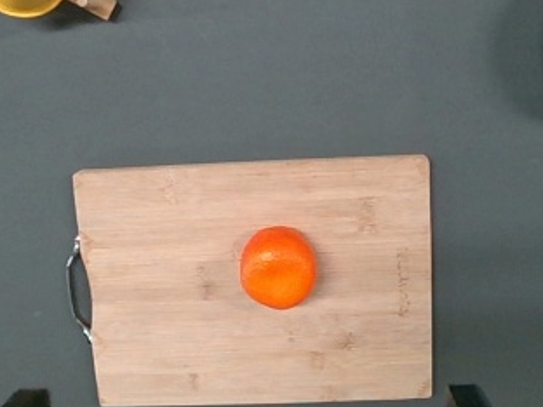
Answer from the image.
distance from camera to the spot at pixel (216,324) (cm):
65.6
lens-to-spot at pixel (206,174) distance (cm):
62.4
distance camera to the spot at pixel (387,315) (cm):
64.2
the spot at pixel (331,400) camera range (cm):
66.6
the spot at pixel (394,260) depth (cm):
62.9
the spot at pixel (241,126) distance from viewpoint (cm):
62.4
depth reading for the spot at pixel (343,322) (cm):
64.7
